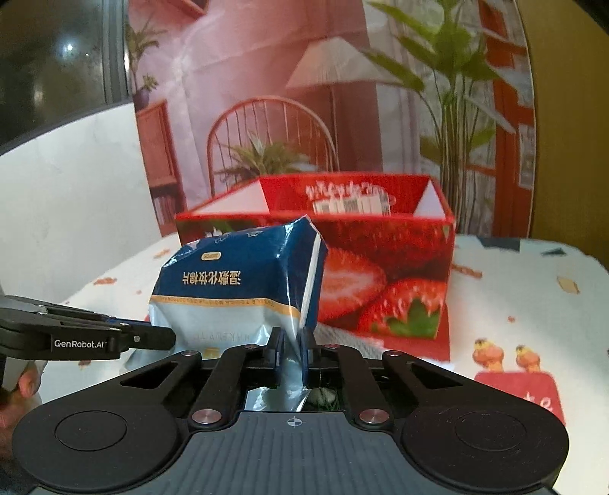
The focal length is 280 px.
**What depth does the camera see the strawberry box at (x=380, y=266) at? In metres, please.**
about 0.259 m

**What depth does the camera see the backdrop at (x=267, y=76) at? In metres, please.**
about 0.653 m

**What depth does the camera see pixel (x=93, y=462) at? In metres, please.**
about 0.034 m

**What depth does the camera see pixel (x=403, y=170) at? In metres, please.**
about 0.649 m

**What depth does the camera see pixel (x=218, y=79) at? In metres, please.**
about 0.708 m

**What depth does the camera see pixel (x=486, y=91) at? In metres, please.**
about 0.455 m

